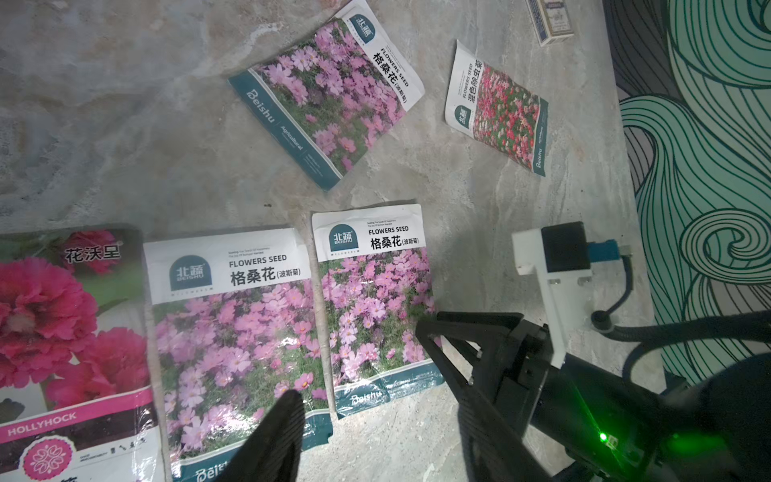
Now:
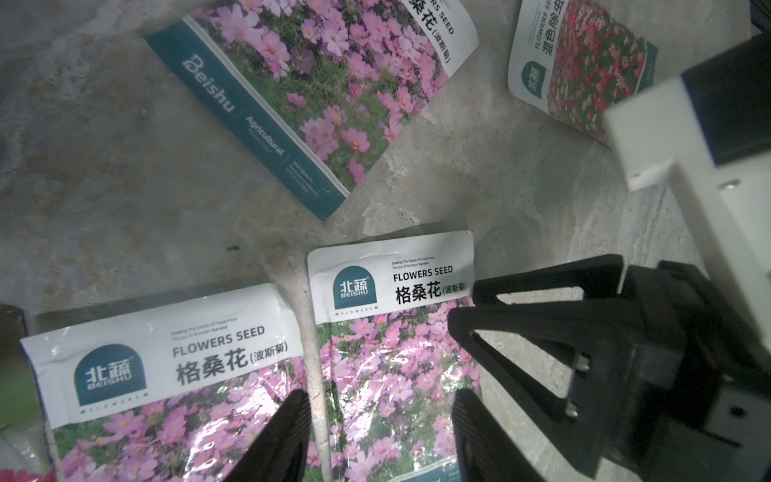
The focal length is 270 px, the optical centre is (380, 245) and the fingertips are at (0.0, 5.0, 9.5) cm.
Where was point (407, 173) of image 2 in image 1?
[380, 169]
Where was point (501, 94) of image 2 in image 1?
[441, 124]
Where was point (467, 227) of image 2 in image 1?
[418, 203]
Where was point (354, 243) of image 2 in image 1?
[343, 210]
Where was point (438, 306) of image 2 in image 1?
[399, 252]
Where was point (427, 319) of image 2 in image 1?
[392, 260]
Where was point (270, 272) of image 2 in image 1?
[290, 223]
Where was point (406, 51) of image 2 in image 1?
[378, 94]
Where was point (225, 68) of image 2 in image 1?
[270, 98]
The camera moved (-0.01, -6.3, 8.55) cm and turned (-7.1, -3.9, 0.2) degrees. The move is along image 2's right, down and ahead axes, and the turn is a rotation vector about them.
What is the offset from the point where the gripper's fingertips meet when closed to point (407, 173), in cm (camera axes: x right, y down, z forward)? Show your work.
In image 1: (380, 169)
Lens distortion: small
Without the rotation = (380, 169) rotated by (7.1, 3.9, -0.2) degrees = (399, 131)
Disparity in y = 131 − 173 = -42 px
Pixels from centre = 131 − 245 = -114 px
Depth = (focal length × move down − pixels from centre × move ahead) / disparity = (270 × (-6.3) − (-114) × 8.55) / (-42) = (-1701 − (-974.7)) / (-42) = -726.3 / (-42) = 17.3 cm
Right of the camera ≈ 1.8 cm
Down from the camera ≈ -4.3 cm
From the fingertips = (right, down, depth) − fingertips = (1.8, -4.3, 17.3) − (0.0, 5.0, 9.5) = (1.8, -9.3, 7.8) cm
If I closed now, would that point be between the fingertips? no
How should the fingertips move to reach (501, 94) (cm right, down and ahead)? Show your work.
In image 1: (441, 124)
Lens distortion: small
Without the rotation = (441, 124) rotated by (7.1, 3.9, -0.2) degrees = (465, 78)
Disparity in x = 465 − 501 = -36 px
Pixels from centre = 465 − 380 = 85 px
Depth = (focal length × move right − pixels from centre × move ahead) / disparity = (270 × (-0.01) − 85 × 8.55) / (-36) = (-2.7 − 726.75) / (-36) = -729.45 / (-36) = 20.3 cm
Right of the camera ≈ 9.1 cm
Down from the camera ≈ -10.7 cm
From the fingertips = (right, down, depth) − fingertips = (9.1, -10.7, 20.3) − (0.0, 5.0, 9.5) = (9.1, -15.7, 10.8) cm
If I closed now, would that point be between the fingertips? no
